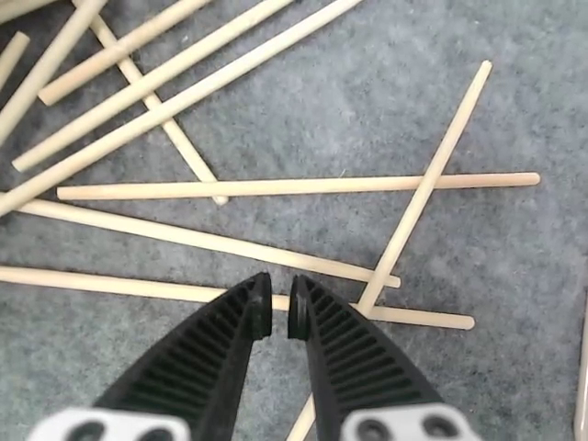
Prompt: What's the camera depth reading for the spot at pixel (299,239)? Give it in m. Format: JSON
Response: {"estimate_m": 0.168}

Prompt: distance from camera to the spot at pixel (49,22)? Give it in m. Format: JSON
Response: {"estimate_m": 0.156}

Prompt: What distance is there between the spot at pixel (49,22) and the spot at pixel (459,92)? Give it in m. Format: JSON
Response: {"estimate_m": 0.168}

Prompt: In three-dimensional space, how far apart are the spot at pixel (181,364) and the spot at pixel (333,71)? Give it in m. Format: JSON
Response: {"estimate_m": 0.132}

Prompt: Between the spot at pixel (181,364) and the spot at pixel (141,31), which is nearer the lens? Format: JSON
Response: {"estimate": "spot at pixel (181,364)"}

